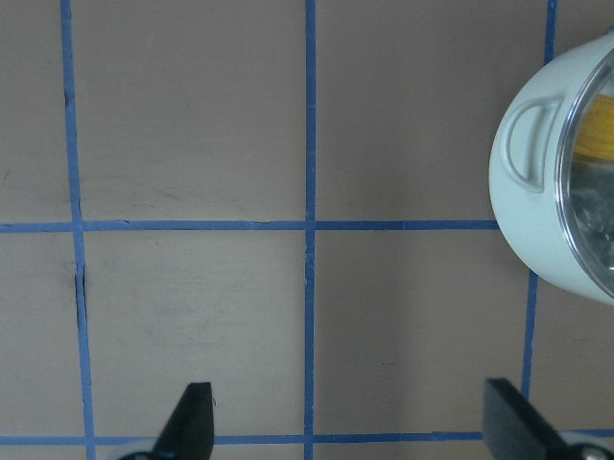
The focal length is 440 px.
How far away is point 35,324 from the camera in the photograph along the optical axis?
0.471 metres

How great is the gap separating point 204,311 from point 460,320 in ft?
0.907

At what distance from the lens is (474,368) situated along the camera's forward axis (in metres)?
0.489

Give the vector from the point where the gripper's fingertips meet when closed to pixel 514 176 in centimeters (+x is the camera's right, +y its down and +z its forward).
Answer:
(14.7, -9.9, 18.5)

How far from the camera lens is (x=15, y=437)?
1.592 ft

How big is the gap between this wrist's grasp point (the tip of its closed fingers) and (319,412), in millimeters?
360

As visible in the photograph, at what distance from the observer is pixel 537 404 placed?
19.51 inches

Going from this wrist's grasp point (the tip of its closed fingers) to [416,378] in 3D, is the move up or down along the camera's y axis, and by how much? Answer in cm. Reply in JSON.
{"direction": "down", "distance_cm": 10.6}

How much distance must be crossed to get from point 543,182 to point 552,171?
0.50 inches

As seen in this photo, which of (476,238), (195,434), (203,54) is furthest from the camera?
(476,238)

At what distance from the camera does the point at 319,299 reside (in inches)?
18.71

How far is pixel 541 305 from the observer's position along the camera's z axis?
0.482 metres

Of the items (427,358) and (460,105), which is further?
(427,358)

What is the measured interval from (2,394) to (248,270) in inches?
11.89

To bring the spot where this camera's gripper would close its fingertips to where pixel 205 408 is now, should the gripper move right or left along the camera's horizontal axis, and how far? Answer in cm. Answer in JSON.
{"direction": "left", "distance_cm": 4.4}

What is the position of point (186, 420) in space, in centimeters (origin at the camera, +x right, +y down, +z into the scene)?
(-3.4, 5.2, 12.0)

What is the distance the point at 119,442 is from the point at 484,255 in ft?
1.470

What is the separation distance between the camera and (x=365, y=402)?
0.490 meters

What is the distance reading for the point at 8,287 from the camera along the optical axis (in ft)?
1.527

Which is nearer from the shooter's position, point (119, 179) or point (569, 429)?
point (119, 179)

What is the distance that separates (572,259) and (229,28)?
1.226 ft

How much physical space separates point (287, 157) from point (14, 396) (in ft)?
1.290

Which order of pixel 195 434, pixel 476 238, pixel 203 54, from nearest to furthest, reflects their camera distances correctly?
1. pixel 195 434
2. pixel 203 54
3. pixel 476 238

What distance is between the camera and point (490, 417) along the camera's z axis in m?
0.139

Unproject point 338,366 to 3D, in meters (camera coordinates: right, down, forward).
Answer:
(0.029, 0.150, 0.484)

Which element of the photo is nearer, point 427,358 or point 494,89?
point 494,89

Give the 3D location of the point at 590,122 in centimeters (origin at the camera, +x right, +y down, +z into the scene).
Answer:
(23.2, -8.9, 36.7)
